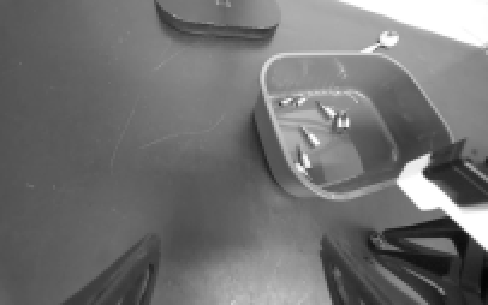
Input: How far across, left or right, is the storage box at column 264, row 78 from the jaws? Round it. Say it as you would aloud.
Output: two centimetres right
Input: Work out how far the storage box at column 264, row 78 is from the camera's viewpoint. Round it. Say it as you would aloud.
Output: eighteen centimetres
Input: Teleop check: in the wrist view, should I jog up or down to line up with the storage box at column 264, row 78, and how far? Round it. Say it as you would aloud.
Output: seven centimetres up
